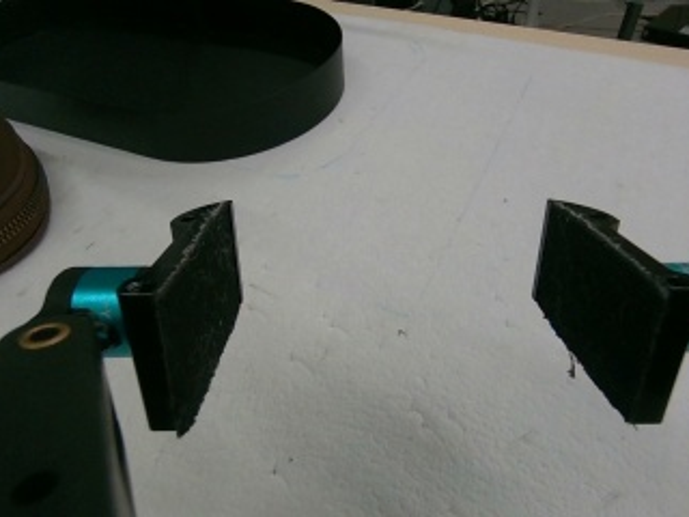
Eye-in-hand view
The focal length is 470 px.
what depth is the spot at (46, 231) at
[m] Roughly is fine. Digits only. 0.22
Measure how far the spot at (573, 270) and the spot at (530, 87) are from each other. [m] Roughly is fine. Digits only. 0.23
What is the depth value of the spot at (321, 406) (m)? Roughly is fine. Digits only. 0.15
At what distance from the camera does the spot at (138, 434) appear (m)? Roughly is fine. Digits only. 0.15
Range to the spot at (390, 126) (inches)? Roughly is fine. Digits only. 10
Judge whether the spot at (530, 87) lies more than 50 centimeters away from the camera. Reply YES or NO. NO
